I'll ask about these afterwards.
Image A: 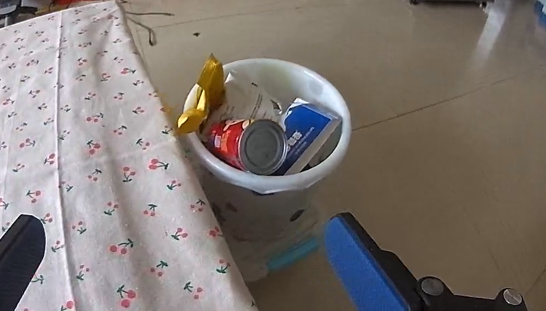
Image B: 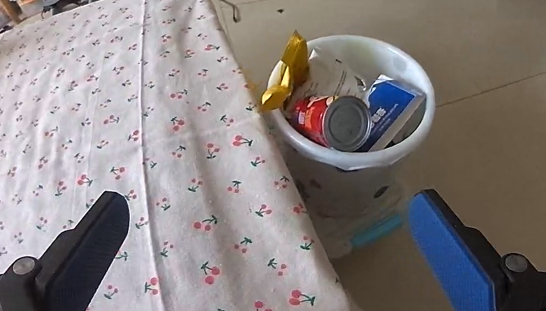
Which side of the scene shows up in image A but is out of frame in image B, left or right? right
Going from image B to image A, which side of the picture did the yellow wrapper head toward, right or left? left
